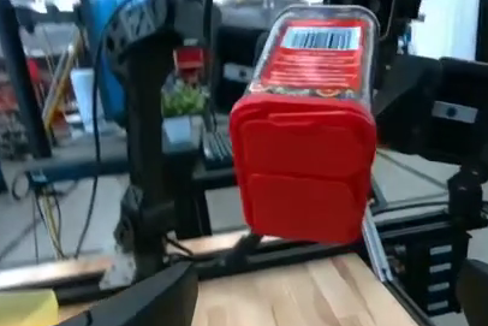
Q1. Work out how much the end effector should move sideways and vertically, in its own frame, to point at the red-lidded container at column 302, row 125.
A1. 0.3 inches left, then 1.5 inches up

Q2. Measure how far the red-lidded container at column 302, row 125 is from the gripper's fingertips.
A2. roughly 1.8 inches

